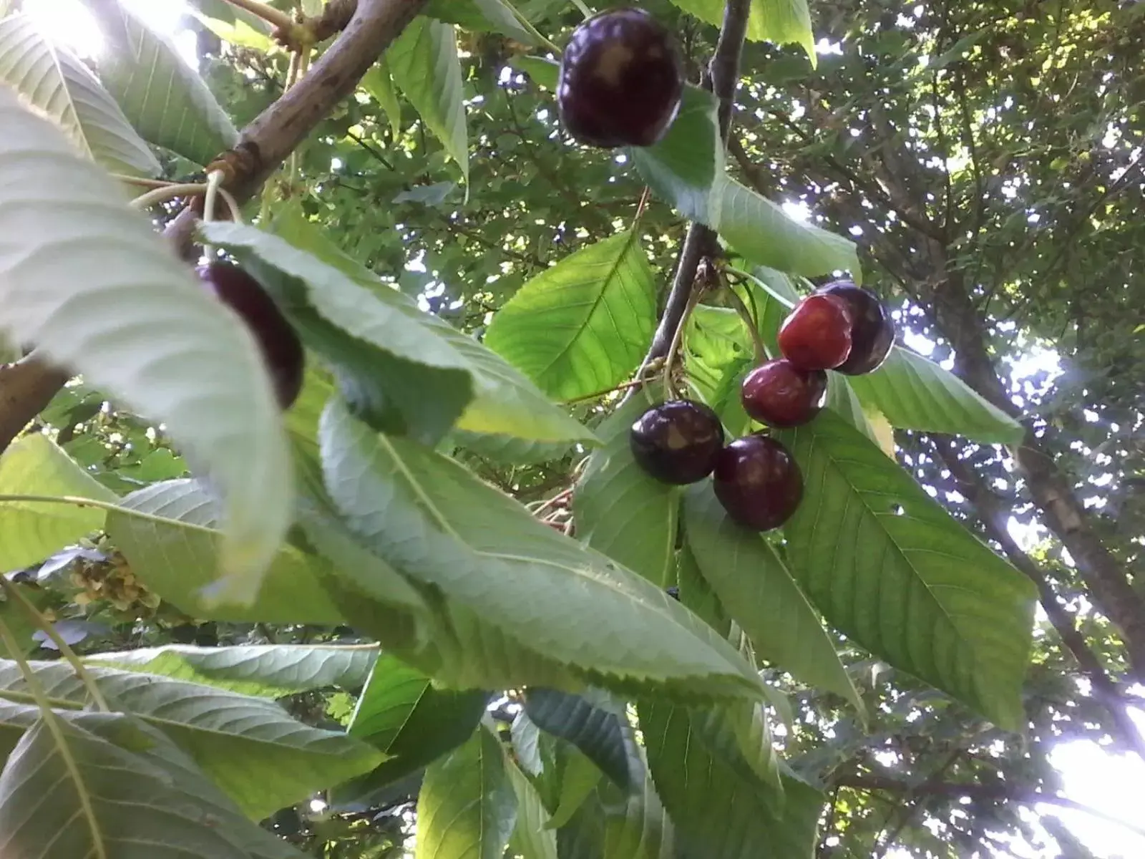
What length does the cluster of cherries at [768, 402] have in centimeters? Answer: 6.9 centimeters
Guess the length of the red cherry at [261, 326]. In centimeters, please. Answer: 2.5 centimeters
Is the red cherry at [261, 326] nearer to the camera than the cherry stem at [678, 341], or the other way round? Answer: the red cherry
